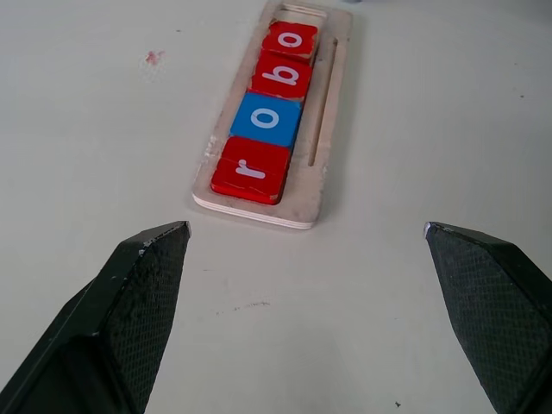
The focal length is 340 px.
what is distance of the spot at (480, 294) to the camera
(A) 4.1 centimetres
(B) 2.3 centimetres
(C) 7.5 centimetres
Answer: C
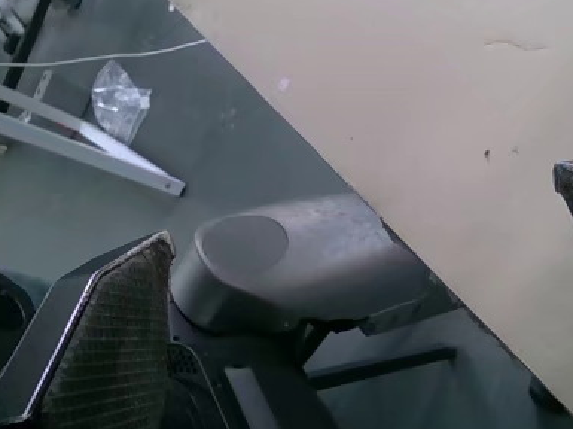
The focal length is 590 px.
what is distance of the spot at (209, 292) to the camera
(A) 17.8 centimetres
(B) 36.5 centimetres
Answer: B
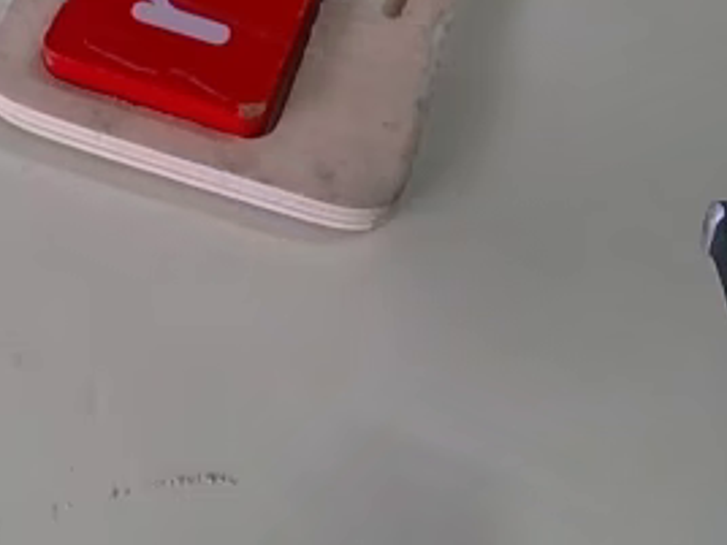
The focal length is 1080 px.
what is distance of the spot at (36, 104) to the camera
(A) 13.1 centimetres
(B) 24.6 centimetres
Answer: A
